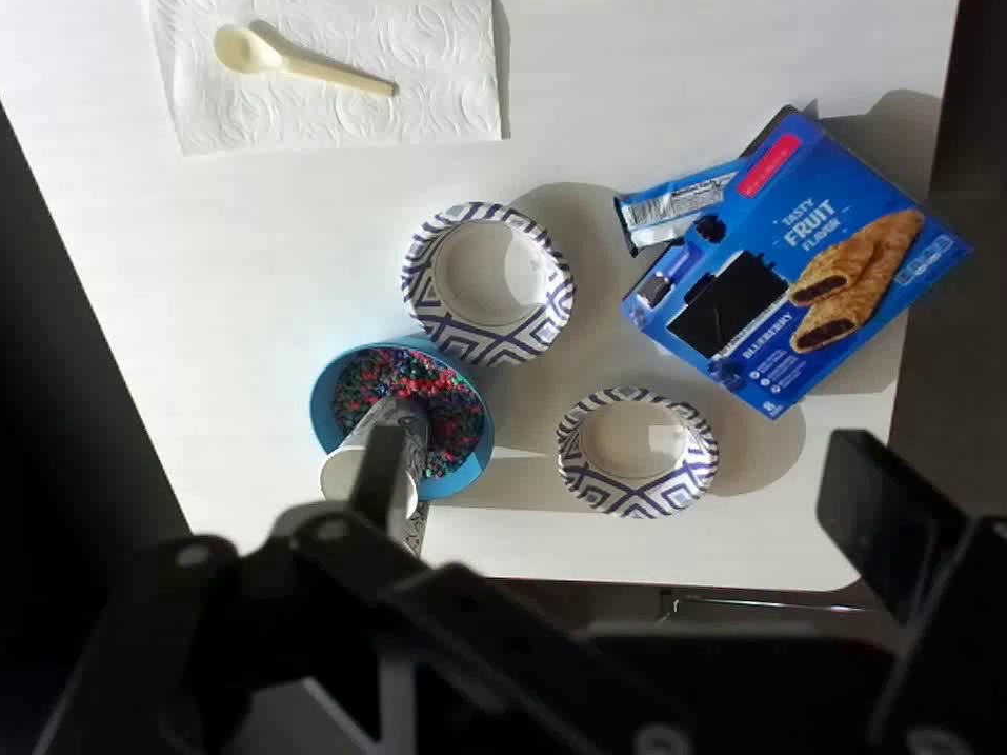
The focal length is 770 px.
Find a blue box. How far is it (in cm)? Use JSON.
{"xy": [788, 265], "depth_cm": 57.8}
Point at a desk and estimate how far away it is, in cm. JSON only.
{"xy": [262, 281], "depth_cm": 73.3}
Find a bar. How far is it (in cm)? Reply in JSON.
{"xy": [677, 205], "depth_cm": 59.1}
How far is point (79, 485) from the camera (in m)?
1.38
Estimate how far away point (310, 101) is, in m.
0.63
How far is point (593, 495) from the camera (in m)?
0.75
